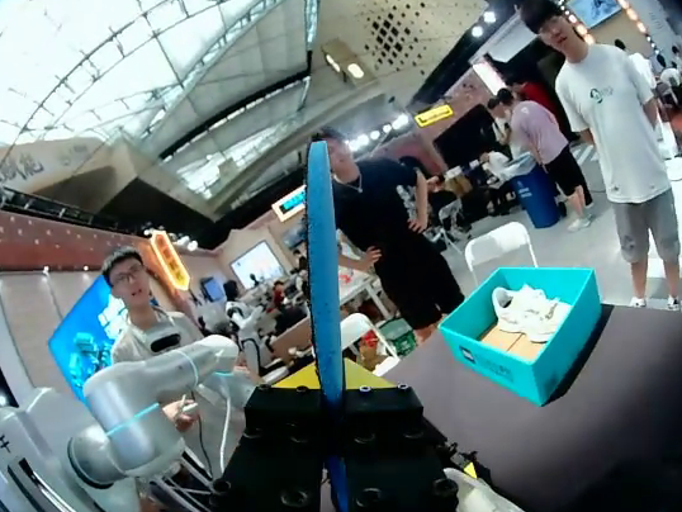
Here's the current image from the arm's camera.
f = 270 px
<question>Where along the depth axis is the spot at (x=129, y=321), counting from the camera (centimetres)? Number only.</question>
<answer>84.0</answer>
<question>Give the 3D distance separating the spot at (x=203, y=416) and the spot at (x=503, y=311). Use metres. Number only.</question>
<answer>1.088</answer>
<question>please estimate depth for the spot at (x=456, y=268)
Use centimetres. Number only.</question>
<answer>327.7</answer>
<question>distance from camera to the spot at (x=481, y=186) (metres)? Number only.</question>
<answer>4.225</answer>
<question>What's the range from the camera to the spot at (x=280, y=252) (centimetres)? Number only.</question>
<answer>703.0</answer>
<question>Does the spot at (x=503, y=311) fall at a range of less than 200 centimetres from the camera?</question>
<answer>yes</answer>
